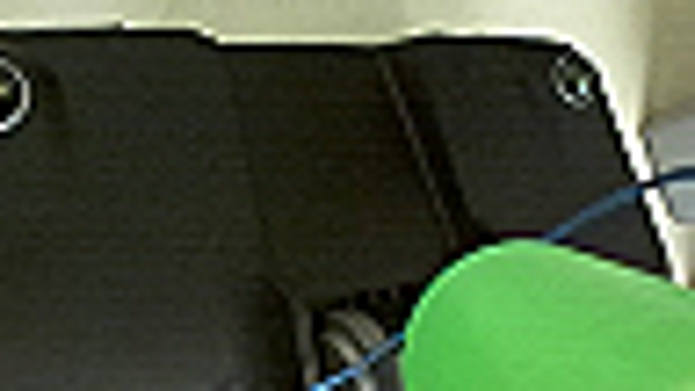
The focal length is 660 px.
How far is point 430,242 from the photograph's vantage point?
57.2 centimetres

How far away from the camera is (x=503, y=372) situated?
0.541 feet

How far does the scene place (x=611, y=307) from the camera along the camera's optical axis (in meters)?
0.17

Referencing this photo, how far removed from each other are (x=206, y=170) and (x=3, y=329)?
0.16m

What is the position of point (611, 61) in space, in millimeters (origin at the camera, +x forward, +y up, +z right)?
(1150, 232, 454)

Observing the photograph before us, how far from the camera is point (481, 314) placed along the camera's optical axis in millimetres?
183

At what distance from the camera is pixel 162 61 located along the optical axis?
0.47m

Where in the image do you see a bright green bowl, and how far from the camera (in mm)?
[626, 387], 140 mm

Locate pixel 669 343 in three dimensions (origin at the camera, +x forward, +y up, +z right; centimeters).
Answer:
(14.7, -3.3, 7.1)

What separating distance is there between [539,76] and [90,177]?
43.8 centimetres

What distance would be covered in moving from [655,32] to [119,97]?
1.08 metres

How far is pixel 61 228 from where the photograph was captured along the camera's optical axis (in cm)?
41.6

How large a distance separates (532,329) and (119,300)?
0.31 meters

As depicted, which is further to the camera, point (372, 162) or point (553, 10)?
point (553, 10)

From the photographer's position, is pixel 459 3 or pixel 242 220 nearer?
pixel 242 220

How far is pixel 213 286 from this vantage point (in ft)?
1.43

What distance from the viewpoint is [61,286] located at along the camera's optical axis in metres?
0.41
